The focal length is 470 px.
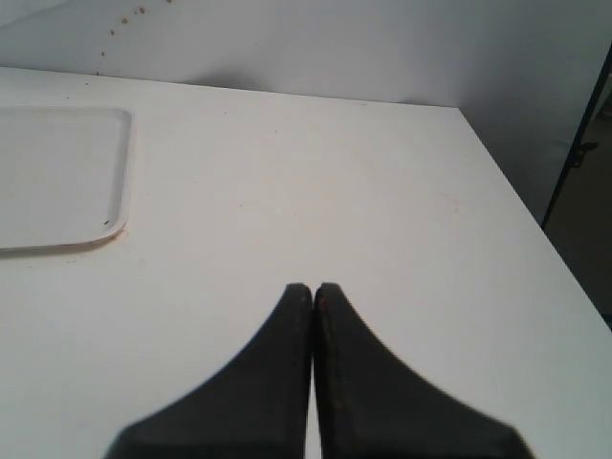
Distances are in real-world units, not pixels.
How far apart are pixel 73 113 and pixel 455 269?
47.2 centimetres

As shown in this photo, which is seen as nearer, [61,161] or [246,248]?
[246,248]

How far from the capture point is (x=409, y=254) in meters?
0.426

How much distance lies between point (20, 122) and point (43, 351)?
33.9cm

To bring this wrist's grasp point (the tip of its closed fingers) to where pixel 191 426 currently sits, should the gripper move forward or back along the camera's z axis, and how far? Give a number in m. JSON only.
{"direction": "back", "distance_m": 0.064}

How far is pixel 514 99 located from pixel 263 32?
1.252 ft

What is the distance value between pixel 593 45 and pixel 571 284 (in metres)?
0.407

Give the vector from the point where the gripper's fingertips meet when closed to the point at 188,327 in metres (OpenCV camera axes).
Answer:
(-0.084, 0.050, 0.215)

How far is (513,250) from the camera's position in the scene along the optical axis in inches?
17.66

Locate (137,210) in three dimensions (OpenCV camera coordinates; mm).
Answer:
(-154, 2, 435)

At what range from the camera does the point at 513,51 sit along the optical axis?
2.171 feet

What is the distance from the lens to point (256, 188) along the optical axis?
1.596 ft

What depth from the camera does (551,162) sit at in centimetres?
76.8

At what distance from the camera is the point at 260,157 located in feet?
1.772

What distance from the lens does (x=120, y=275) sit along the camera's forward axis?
367 millimetres

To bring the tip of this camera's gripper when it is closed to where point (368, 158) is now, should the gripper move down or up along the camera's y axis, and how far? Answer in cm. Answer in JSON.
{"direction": "up", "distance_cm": 9.5}

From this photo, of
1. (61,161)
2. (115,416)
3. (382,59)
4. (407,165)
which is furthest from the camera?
(382,59)

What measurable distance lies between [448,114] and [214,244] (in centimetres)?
44.8

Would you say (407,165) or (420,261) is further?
(407,165)

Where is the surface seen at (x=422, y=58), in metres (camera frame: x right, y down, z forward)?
(0.167, -0.214, 0.675)

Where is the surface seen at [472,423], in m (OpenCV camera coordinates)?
(0.020, 0.026, 0.058)

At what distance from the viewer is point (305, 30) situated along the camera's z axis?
0.656m

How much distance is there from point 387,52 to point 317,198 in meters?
0.300

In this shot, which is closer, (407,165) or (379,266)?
(379,266)

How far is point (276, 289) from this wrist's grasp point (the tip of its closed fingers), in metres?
0.256

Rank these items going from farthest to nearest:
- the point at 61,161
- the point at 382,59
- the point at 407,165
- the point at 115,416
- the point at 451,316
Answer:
the point at 382,59
the point at 407,165
the point at 61,161
the point at 451,316
the point at 115,416

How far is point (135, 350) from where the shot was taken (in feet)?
1.032
